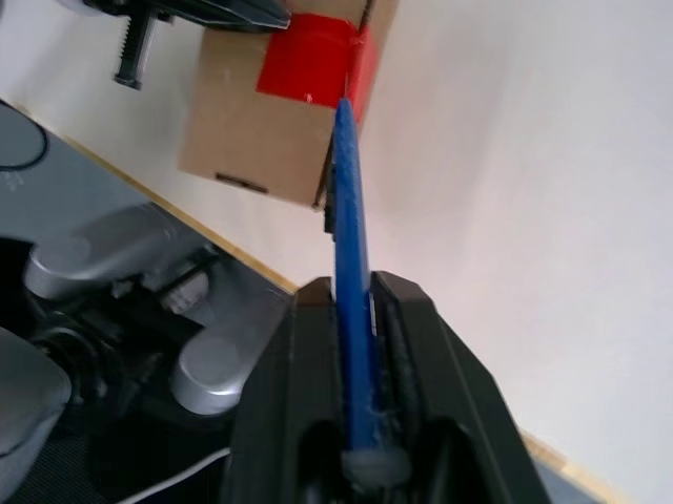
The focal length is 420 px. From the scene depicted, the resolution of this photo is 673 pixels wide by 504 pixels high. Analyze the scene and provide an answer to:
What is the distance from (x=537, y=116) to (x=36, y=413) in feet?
1.242

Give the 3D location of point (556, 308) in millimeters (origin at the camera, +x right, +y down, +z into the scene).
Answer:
(137, 34, 247)

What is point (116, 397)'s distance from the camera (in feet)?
1.255

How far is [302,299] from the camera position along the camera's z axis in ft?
0.250

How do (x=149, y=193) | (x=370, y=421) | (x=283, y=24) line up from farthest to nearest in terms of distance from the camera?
(x=149, y=193), (x=283, y=24), (x=370, y=421)

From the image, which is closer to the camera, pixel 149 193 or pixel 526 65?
pixel 526 65

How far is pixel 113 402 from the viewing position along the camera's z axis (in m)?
0.381

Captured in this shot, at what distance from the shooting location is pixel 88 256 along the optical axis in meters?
0.462

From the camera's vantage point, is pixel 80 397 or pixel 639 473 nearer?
pixel 639 473

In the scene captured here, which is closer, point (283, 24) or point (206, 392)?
point (283, 24)

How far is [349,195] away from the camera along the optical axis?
0.096 meters

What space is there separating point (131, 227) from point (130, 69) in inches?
13.84

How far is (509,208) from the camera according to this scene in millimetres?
248

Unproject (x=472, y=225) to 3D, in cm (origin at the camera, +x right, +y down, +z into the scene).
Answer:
(8.9, -1.6, 25.5)

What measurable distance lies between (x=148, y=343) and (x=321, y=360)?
406 mm

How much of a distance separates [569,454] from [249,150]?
265 millimetres

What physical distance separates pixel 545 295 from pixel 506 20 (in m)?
0.163

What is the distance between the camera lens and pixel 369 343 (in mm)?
70

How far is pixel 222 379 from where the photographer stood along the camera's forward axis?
0.404 meters

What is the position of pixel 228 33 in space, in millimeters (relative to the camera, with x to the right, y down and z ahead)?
(-52, -114, 216)

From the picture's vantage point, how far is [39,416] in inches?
11.40

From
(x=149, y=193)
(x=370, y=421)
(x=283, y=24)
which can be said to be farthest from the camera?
(x=149, y=193)

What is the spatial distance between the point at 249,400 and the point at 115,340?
15.10 inches
